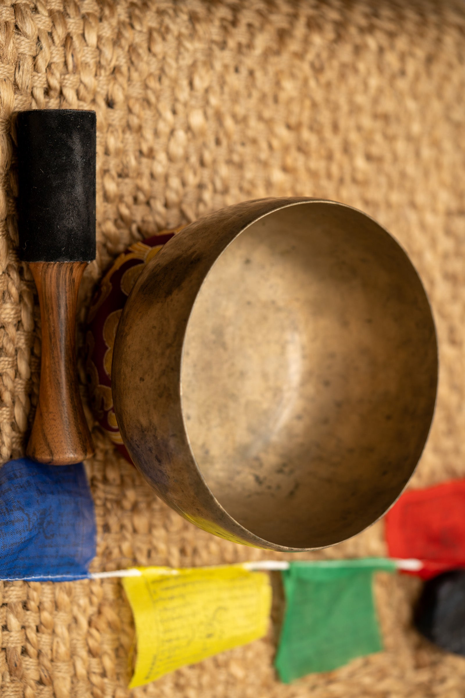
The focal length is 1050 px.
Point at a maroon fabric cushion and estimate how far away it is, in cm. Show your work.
Position in the image: (109, 327)
Edges: (96, 419), (132, 245)
Size in pixels = √((132 - 96)² + (419 - 245)²) = 178 px
Physical size ≈ 8.3 cm
Depth = focal length × physical size / size in pixels = 1050 × 8.3 / 178 = 49.0 cm
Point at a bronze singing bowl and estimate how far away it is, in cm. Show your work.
Position in the image: (276, 371)
Edges: (265, 547), (290, 198)
Size in pixels = √((290 - 265)² + (547 - 198)²) = 350 px
Physical size ≈ 17.4 cm
Depth = focal length × physical size / size in pixels = 1050 × 17.4 / 350 = 52.2 cm
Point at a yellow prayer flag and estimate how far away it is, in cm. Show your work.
Position in the image: (194, 615)
Edges: (137, 634), (270, 588)
Size in pixels = √((270 - 137)² + (634 - 588)²) = 141 px
Physical size ≈ 7.0 cm
Depth = focal length × physical size / size in pixels = 1050 × 7.0 / 141 = 52.1 cm
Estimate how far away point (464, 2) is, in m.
0.635
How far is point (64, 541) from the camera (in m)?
0.494
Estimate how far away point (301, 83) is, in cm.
56.6
